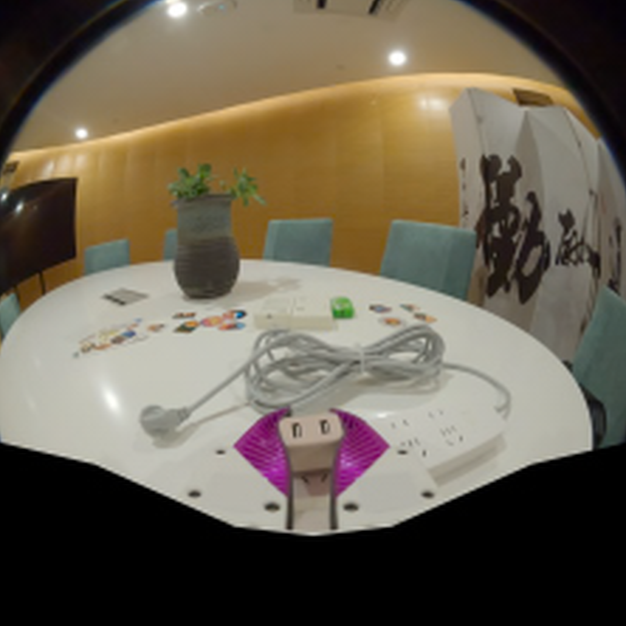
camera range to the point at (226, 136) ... 2.477m.
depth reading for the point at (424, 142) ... 1.769m.
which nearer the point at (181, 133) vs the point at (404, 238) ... The point at (404, 238).
